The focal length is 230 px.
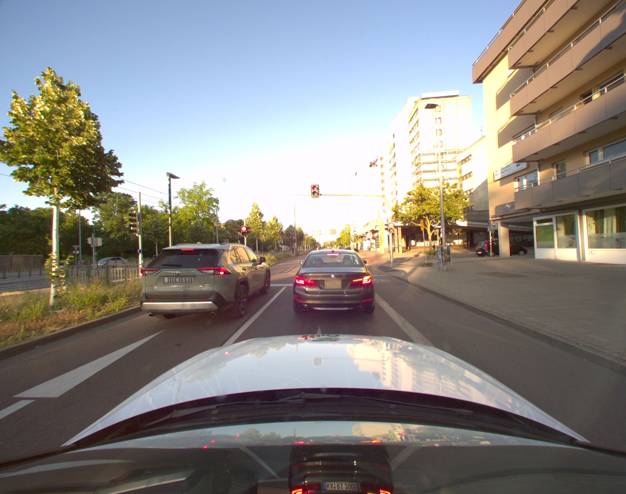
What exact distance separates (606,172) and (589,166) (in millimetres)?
2810

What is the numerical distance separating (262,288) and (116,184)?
530 cm

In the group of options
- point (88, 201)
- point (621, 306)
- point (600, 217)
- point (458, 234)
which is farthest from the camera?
point (458, 234)

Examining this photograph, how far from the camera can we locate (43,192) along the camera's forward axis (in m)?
6.27

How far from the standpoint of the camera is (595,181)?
9.61 metres

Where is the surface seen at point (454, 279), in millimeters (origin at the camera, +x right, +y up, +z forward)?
(5228, -1281, 8916)

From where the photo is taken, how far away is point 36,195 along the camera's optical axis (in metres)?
6.24

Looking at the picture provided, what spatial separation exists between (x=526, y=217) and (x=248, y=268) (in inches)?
712

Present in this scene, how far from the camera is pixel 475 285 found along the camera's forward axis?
7527mm

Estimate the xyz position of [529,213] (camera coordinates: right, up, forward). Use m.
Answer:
(13.41, 2.01, 14.80)

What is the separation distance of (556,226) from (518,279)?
28.8 feet

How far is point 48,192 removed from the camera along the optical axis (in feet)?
19.8

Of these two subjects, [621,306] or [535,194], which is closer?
[621,306]

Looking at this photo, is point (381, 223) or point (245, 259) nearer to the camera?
point (245, 259)

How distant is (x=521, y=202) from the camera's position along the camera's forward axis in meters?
13.4

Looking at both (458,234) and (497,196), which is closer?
(497,196)

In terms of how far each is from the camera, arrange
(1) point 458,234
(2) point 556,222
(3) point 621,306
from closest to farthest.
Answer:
(3) point 621,306, (2) point 556,222, (1) point 458,234

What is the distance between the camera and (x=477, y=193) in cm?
4708

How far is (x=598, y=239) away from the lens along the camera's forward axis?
36.8 feet

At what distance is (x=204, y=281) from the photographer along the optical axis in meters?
4.39

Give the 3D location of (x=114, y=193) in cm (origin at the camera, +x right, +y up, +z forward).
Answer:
(-648, 163, 748)

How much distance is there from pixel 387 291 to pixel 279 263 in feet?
53.0

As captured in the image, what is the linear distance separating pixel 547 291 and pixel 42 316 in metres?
11.8
